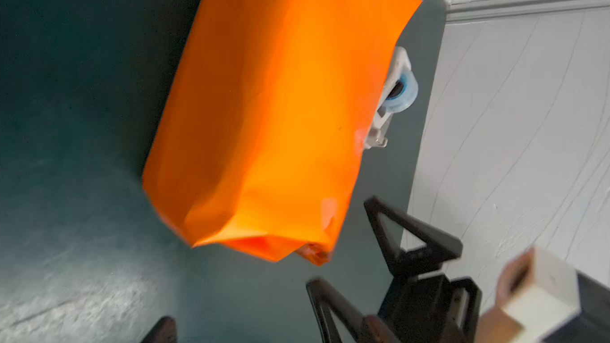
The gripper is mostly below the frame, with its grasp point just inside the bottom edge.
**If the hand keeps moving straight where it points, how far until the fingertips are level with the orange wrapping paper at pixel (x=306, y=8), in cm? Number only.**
10.7

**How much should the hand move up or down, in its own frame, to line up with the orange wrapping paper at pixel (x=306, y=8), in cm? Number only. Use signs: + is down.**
-8.7

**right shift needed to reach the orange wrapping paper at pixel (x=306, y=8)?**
Yes.

